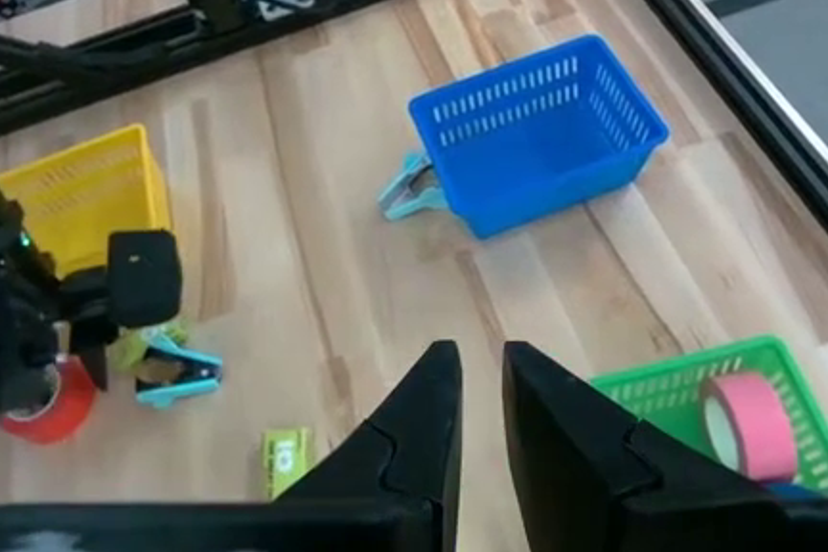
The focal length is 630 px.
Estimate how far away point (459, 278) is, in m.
0.45
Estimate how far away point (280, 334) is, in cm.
45.2
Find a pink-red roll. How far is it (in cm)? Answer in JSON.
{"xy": [752, 420], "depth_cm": 31.3}
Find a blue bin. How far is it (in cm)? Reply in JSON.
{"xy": [539, 129], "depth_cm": 50.2}
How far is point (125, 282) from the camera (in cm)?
33.9
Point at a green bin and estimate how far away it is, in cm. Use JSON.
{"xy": [666, 393], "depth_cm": 35.4}
